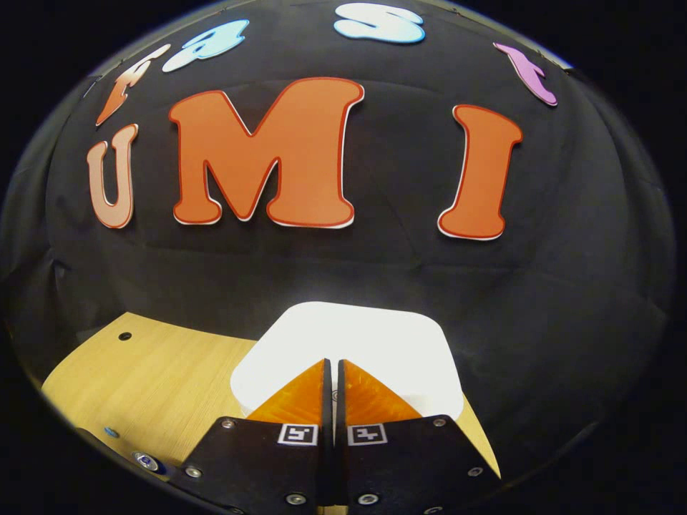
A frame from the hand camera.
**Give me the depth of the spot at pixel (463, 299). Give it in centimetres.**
45

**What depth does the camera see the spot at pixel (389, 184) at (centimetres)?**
36

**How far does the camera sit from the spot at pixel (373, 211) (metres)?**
0.38

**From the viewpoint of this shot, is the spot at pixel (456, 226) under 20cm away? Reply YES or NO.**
NO

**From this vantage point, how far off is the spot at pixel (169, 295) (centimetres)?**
50

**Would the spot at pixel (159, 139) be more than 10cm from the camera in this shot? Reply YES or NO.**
YES

